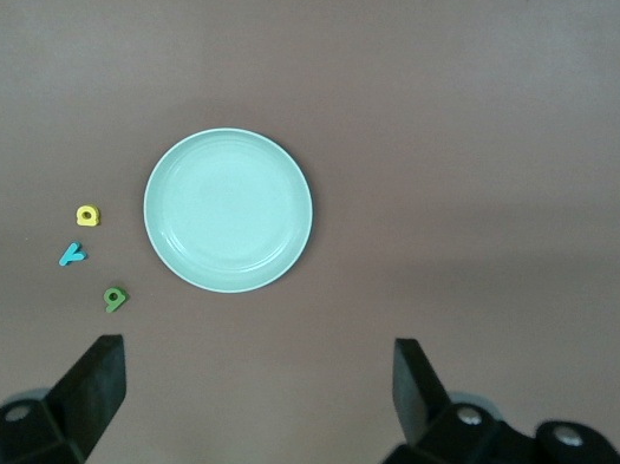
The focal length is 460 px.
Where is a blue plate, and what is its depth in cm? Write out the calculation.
Position in the image: (228, 197)
Edge pixels: (144, 210), (312, 210)
Size in pixels = 312 - 144 = 168 px
True size ≈ 19.7 cm
Depth = focal length · true size / size in pixels = 460 · 19.7 / 168 = 53.9 cm
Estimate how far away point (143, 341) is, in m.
0.592
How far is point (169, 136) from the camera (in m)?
0.547
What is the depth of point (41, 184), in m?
0.560
